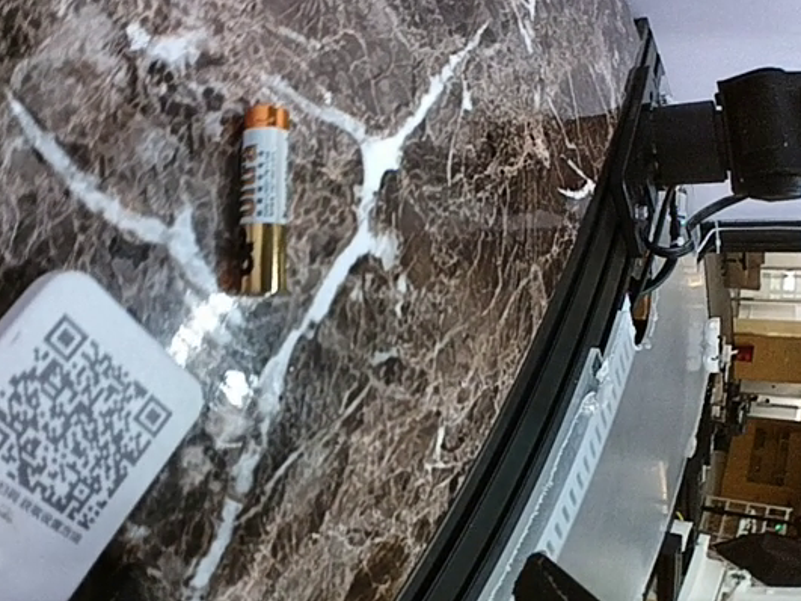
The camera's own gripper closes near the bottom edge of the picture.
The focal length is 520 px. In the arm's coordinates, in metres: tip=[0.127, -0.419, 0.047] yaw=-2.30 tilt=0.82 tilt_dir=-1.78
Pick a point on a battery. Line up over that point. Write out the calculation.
Battery: at (266, 121)
Spot straight below the gripper: (240, 534)
Gap right in the image ≈ 0.004 m
Gap up in the image ≈ 0.096 m
Image right, in the arm's axes = (cos(yaw), sin(yaw)) = (cos(-2.30), sin(-2.30)) = (-0.666, -0.746)
Image up, in the arm's axes = (-sin(yaw), cos(yaw)) = (0.746, -0.666)
Move = gap right · image right + gap up · image up = 0.004 · (-0.666, -0.746) + 0.096 · (0.746, -0.666) = (0.069, -0.067) m
New position = tip + move = (0.127, -0.419) + (0.069, -0.067) = (0.196, -0.486) m
Length of the move = √(0.069² + (-0.067)²) = 0.096 m
Lined up before the move (within 0.02 m)? 0.096 ≥ 0.02, so no
